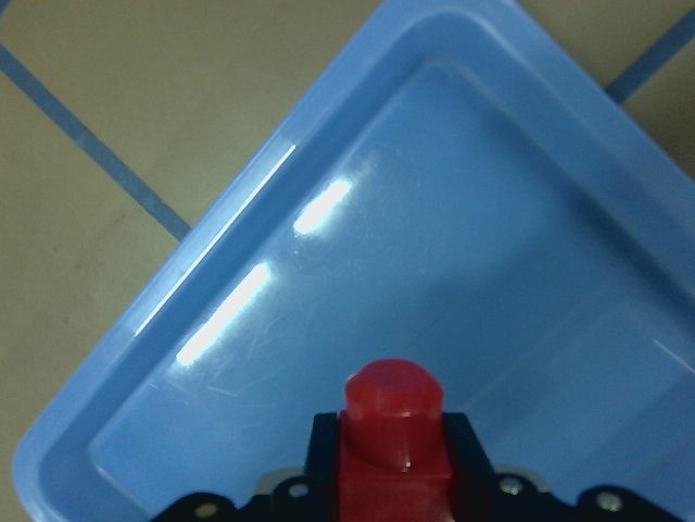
Given point column 298, row 109 and point column 102, row 91, return the one farther from the camera. Farther: point column 102, row 91
Given point column 619, row 283 and point column 403, row 41, return the one farther from the camera. Farther: point column 619, row 283
Could you estimate how far point column 178, row 485 is from the camera? Roughly is fine. I'd say 28 centimetres.
Estimate the camera's range to point column 215, row 172. Roughly is fine. 24 centimetres from the camera.
